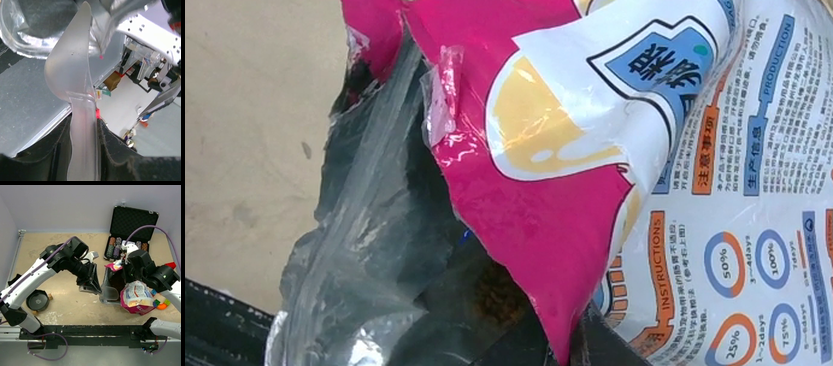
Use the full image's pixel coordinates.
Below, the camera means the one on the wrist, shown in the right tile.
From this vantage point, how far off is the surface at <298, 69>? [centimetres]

44.8

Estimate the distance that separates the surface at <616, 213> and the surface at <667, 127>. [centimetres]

2.7

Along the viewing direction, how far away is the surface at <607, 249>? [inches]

4.4

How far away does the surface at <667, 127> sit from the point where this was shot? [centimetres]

12.6

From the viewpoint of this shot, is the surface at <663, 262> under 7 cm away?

No

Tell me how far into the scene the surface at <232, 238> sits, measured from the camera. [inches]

18.1

